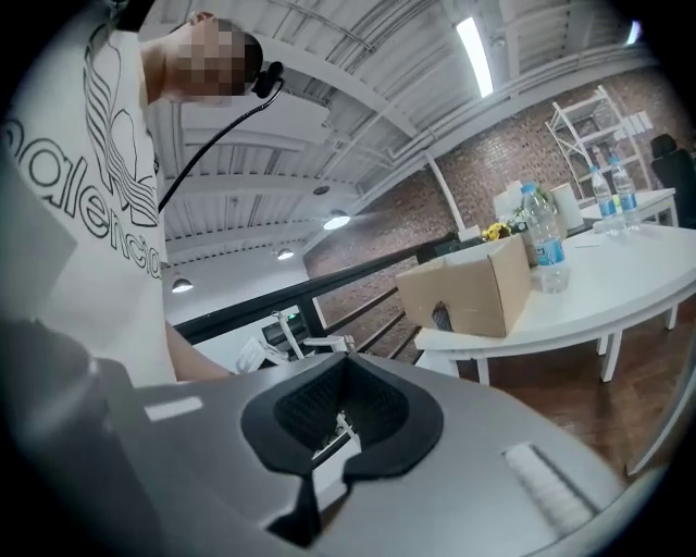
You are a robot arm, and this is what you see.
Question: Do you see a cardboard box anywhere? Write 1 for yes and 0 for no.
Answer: 1

